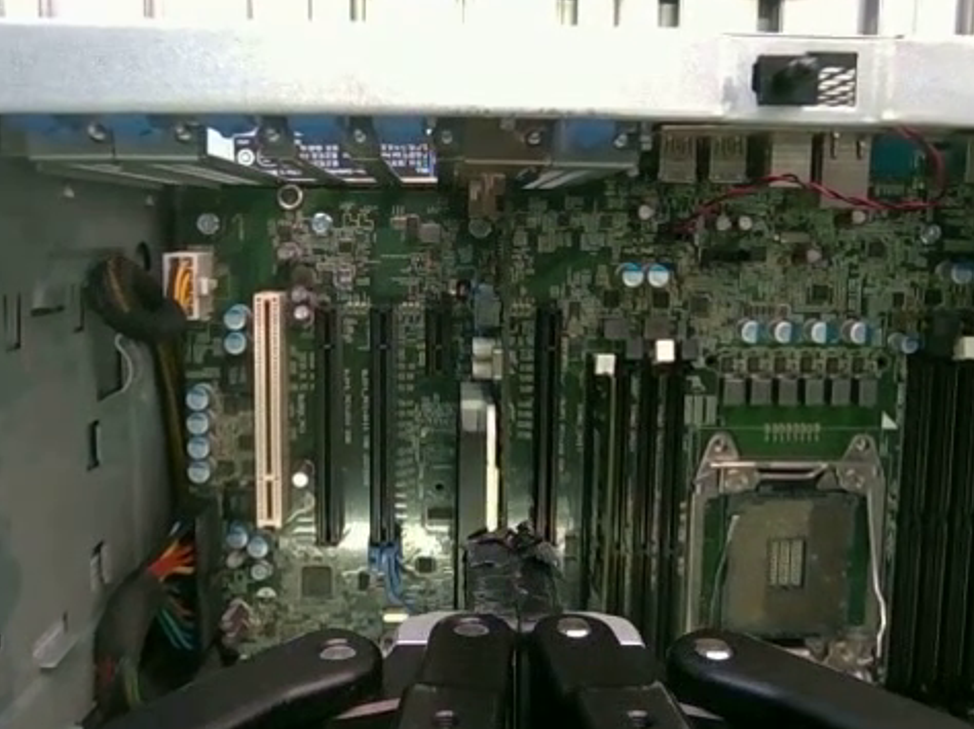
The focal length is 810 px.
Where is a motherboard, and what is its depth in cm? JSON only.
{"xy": [640, 366], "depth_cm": 30.0}
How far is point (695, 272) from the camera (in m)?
0.303
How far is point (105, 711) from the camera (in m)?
0.240
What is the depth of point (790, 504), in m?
0.311
